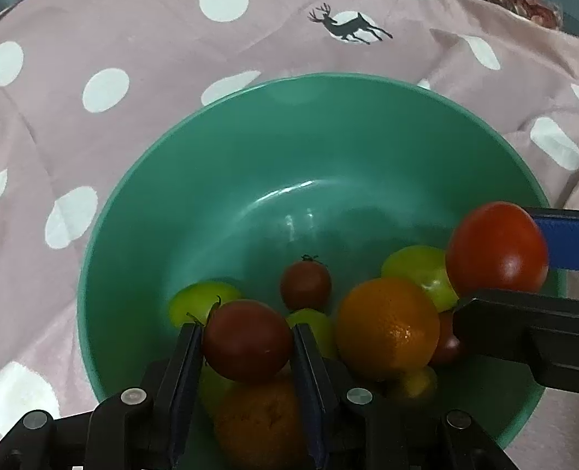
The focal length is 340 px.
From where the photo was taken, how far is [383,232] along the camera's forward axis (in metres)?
0.20

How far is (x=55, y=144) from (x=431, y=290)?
1.361 feet

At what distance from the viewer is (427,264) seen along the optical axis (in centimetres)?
15.0

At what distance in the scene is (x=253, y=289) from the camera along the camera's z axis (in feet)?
0.63

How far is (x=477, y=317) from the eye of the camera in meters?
0.07

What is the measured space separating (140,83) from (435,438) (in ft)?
1.43

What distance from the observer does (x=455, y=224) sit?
0.591 ft

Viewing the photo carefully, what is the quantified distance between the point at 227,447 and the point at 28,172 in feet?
1.27

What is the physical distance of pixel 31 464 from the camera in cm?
4.1

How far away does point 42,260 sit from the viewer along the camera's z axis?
9.46 inches

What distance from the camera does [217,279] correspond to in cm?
19.5

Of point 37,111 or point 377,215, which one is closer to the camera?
point 377,215

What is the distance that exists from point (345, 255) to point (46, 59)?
46.0cm

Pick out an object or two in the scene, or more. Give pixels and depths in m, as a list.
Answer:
- green bowl (305, 135): 0.199 m
- dark red tomato (248, 341): 0.103 m
- pink cloth (59, 53): 0.332 m

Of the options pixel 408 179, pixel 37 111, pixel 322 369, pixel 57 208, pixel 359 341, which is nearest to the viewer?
pixel 322 369

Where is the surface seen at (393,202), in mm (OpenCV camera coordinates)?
(66, -20, 206)

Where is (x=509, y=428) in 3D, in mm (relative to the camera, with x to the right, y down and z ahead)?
(69, 57, 73)

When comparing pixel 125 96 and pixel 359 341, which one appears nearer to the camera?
pixel 359 341
